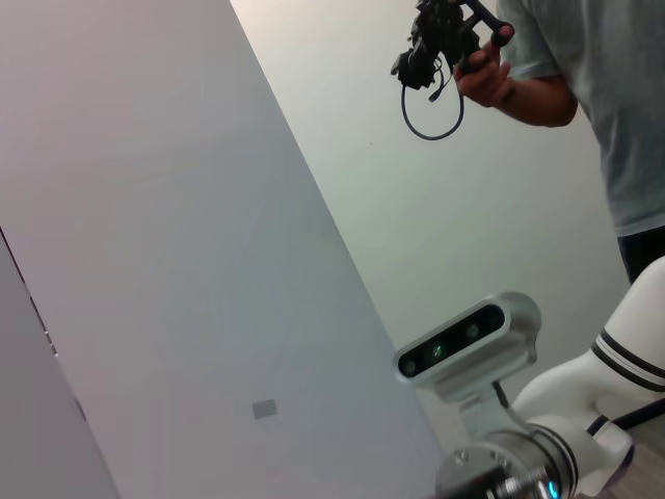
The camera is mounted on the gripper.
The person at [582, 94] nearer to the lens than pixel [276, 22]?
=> Yes
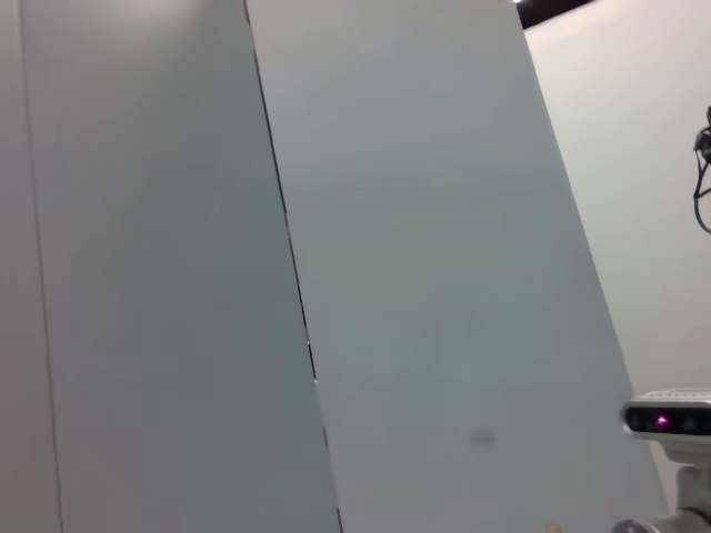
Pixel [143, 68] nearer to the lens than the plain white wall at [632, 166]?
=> Yes
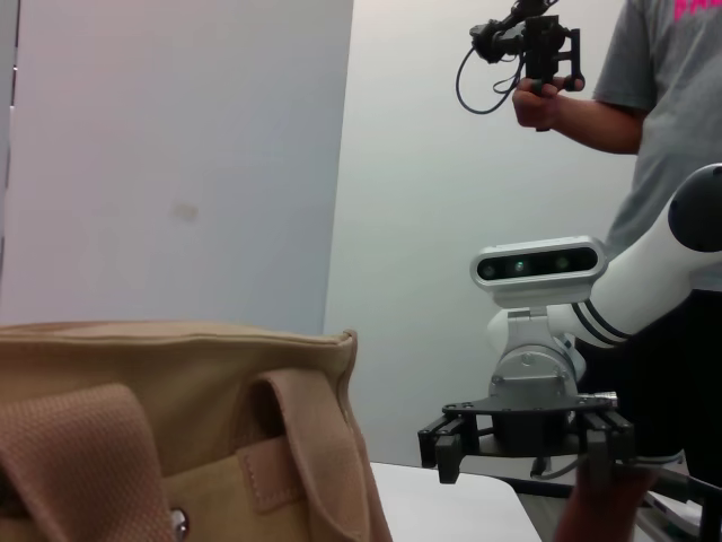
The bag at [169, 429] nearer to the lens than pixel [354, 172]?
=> Yes
